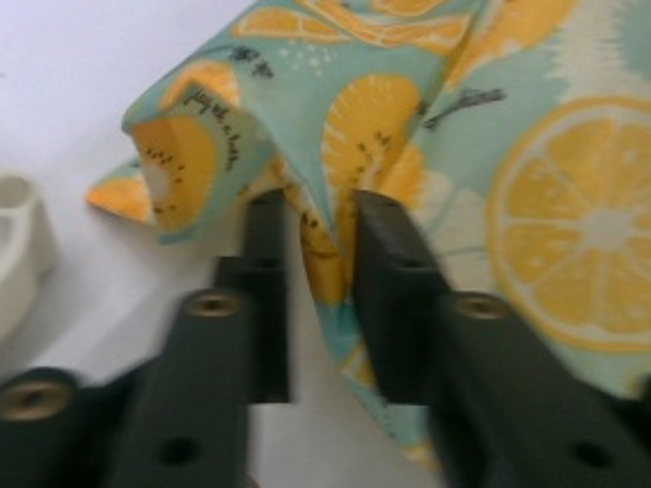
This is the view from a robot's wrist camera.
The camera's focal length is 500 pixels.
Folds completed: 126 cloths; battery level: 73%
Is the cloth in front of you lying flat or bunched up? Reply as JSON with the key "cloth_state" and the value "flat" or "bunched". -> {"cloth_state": "bunched"}
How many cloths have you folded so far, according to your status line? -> You have folded 126 cloths so far.
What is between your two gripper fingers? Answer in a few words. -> Part of the patterned cloth
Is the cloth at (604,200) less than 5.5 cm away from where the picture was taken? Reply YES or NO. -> NO.
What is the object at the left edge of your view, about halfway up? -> It is a white, rounded object, only partly in view, with a hollow in its top.
